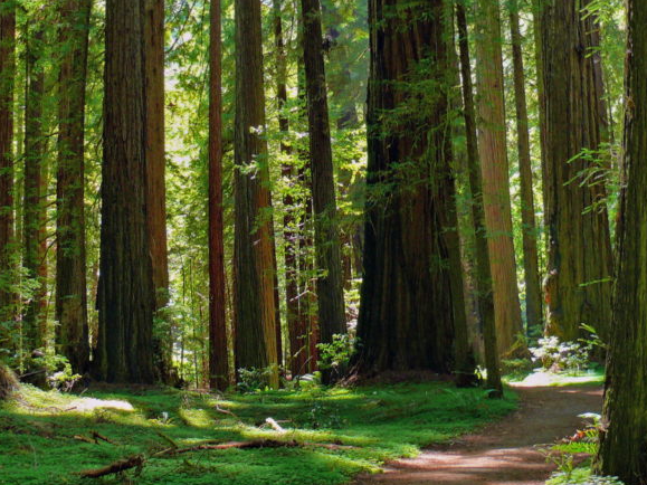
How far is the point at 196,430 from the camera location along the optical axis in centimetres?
708

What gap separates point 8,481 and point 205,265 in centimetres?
2249

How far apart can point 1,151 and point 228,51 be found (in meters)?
8.88

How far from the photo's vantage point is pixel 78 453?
5.19m

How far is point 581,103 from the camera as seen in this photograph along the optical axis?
43.8ft

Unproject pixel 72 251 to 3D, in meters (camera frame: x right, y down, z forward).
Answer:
(-4.17, 0.16, 13.06)

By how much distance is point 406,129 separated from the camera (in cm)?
1062

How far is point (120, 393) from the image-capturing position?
1005cm

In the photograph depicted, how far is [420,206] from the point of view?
1081cm

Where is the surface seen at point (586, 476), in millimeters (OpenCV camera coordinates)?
(1485, 1323, 4433)

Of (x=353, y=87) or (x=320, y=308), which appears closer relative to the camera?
(x=320, y=308)

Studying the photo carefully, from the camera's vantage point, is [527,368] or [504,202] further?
[504,202]

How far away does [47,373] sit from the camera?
999cm

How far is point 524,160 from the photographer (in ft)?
66.9

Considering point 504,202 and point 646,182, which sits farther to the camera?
point 504,202

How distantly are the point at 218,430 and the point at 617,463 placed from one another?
3899mm

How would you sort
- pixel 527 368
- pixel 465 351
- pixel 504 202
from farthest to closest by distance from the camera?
pixel 504 202 → pixel 527 368 → pixel 465 351

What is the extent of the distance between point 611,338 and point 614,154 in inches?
67.7

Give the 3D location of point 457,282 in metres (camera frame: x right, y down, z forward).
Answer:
(1.59, 0.47, 9.31)

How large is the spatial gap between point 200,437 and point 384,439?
1581mm

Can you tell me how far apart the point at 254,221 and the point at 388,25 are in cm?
534

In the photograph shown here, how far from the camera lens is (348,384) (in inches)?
430

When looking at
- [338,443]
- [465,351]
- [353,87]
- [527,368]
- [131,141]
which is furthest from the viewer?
[353,87]
